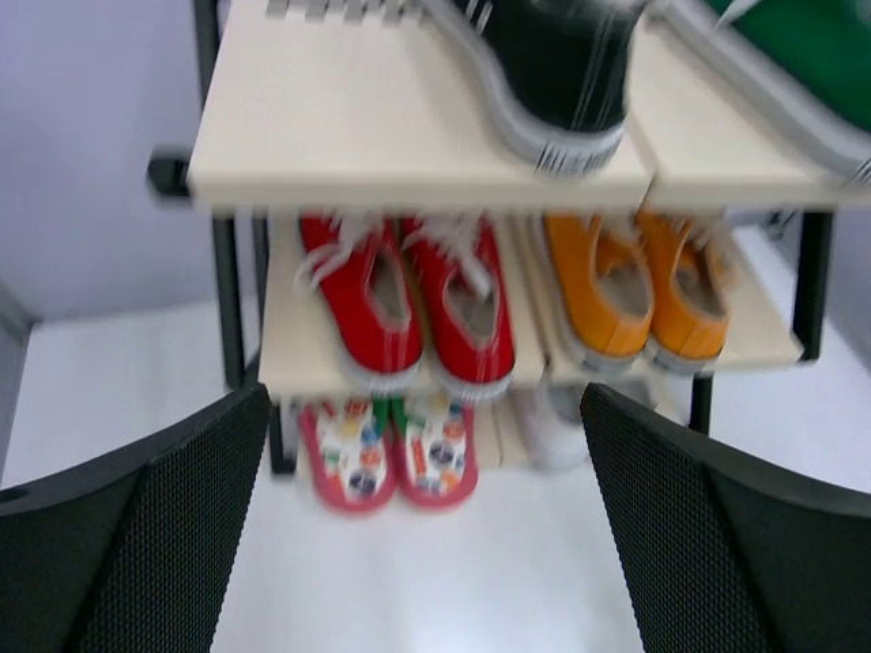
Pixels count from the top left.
Q: State which way the green white-laced sneaker at (796, 55) must move sideways for it to be horizontally centred in the photo. Format: JSON
A: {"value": "left"}
Q: Is the green white-laced sneaker at (796, 55) positioned on the right or on the left of the black sneaker at (551, 57), as seen in the image? Format: JSON
A: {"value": "right"}
